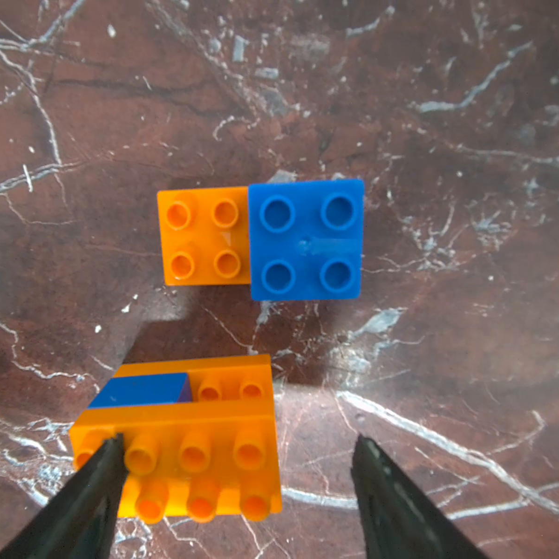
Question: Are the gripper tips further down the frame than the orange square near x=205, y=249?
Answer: Yes.

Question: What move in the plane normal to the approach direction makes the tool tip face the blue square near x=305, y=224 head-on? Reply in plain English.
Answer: 1.8 cm to the right and 6.0 cm up in the gripper frame.

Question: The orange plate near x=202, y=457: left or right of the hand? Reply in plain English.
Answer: Left, I think.

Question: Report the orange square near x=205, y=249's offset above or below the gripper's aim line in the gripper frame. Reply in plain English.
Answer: The up/down move of the end effector in its own frame that lines it up with the orange square near x=205, y=249 is 4.6 cm up.

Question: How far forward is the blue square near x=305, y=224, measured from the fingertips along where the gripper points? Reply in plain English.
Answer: Estimated 2.2 cm.

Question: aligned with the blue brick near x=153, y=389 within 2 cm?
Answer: no

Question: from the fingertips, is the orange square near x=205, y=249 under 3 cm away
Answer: no

